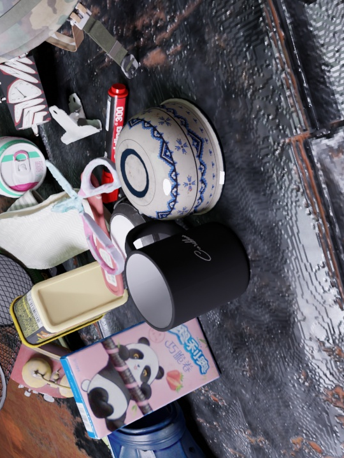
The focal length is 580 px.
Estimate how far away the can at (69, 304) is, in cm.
77.7
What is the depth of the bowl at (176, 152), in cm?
55.0
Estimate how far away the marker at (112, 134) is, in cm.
65.3
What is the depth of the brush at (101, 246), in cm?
70.1
